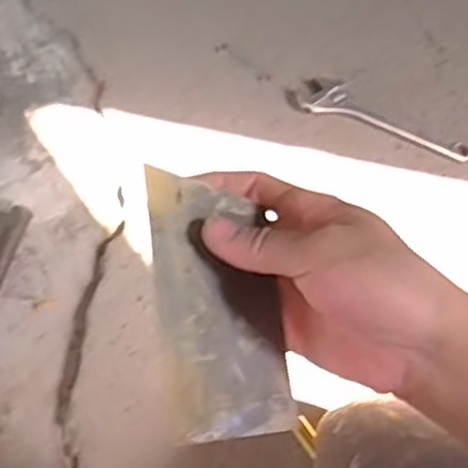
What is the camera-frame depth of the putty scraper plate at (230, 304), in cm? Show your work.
Edge pixels: (197, 178), (237, 440)
Real size parallel to the image plane ≈ 13.9 cm
Size in pixels = √((237 - 197)² + (440 - 178)²) = 265 px
Focal length ≈ 700 px
Distance from the camera = focal length × real size / size in pixels = 700 × 13.9 / 265 = 36.7 cm
